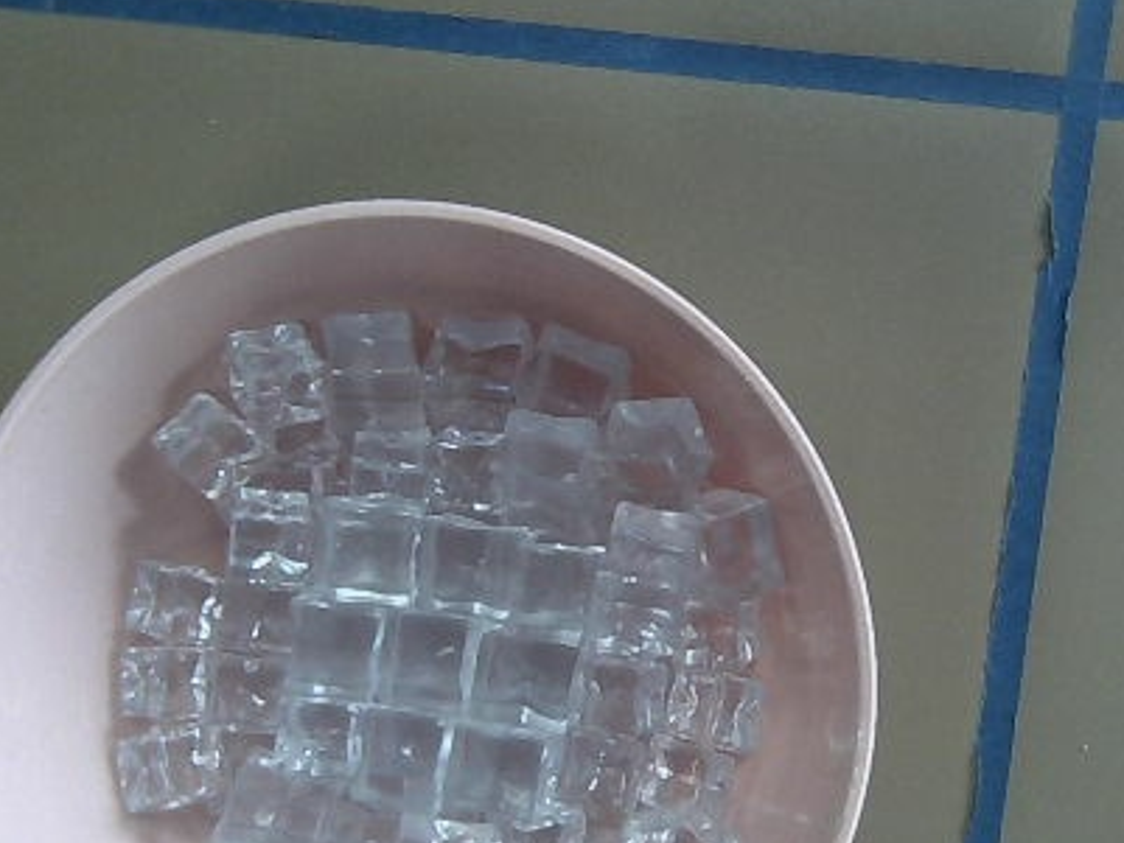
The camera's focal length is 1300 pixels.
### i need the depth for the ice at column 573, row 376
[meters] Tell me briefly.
In camera coordinates, the ice at column 573, row 376 has a depth of 0.322 meters.

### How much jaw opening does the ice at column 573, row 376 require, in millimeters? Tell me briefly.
To grasp the ice at column 573, row 376, the gripper must open about 25 millimeters.

